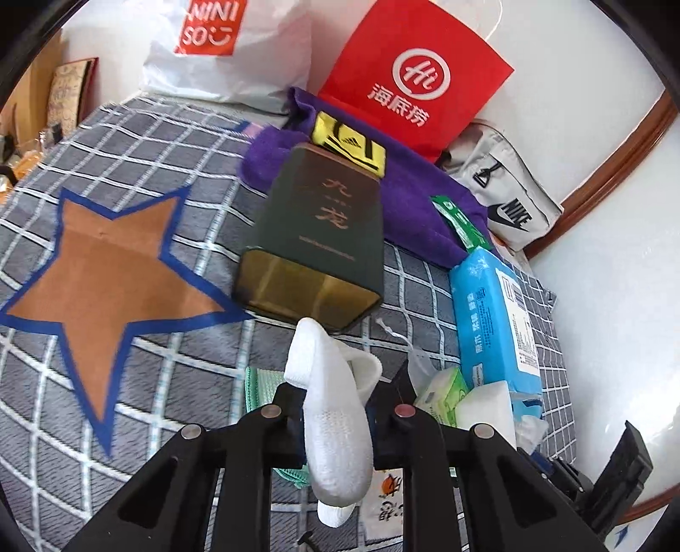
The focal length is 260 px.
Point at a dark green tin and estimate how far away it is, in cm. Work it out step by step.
Position in the image: (317, 237)
Edge pixels: (257, 217), (383, 272)
Apparent size = √((383 − 257)² + (272 − 217)²) = 137 px
Actual size ≈ 7.5 cm
Distance from the camera = focal length × actual size / apparent size = 260 × 7.5 / 137 = 14.2 cm
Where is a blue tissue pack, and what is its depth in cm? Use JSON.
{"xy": [495, 322], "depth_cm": 20.6}
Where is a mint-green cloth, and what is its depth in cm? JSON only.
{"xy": [259, 384], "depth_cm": 13.9}
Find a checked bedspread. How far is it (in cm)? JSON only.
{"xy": [179, 365], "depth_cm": 12.4}
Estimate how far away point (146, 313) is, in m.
0.126
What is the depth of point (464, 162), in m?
0.394
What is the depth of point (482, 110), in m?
0.377
